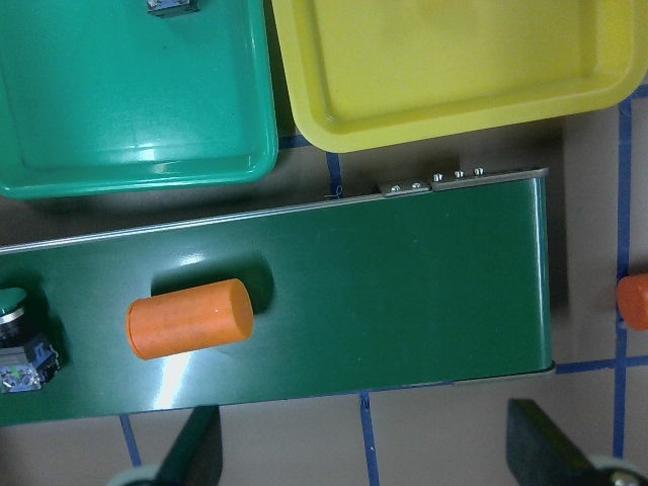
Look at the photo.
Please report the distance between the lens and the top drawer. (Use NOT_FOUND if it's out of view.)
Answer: NOT_FOUND
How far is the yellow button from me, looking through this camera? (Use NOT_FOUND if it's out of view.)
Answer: NOT_FOUND
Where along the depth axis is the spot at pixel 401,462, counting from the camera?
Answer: approximately 469 millimeters
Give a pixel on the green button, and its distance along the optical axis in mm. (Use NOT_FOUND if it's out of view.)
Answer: 15,339, 353 millimeters
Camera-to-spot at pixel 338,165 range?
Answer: approximately 396 millimeters
